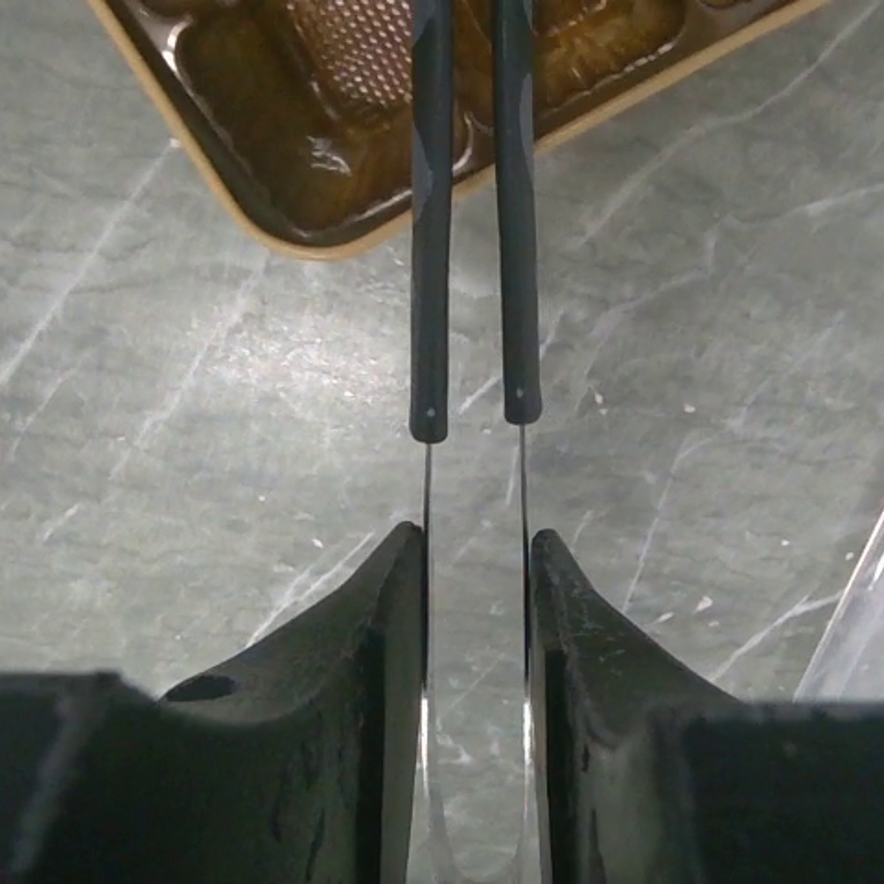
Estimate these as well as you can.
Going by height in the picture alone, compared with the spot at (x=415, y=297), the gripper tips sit lower.
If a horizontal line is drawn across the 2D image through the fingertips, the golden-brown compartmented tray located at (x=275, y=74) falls above it.
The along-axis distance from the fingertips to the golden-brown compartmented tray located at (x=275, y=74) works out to 3.5 in.
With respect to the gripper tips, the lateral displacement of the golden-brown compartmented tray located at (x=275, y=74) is 1.8 in left.
